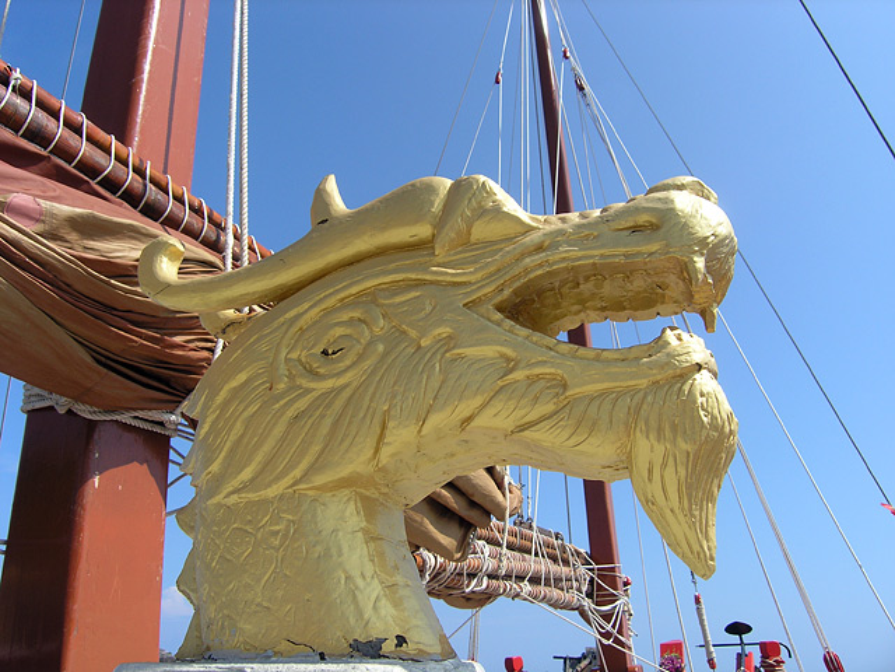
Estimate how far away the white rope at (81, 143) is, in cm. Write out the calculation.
Edge pixels: (84, 114), (75, 167)
Physical size ≈ 9.1 cm
Size in the image = √((84 − 75)² + (167 − 114)²) = 54 px
Focal length ≈ 660 px
Distance from the camera = focal length × physical size ÷ size in the image = 660 × 9.1 ÷ 54 = 111.2 cm
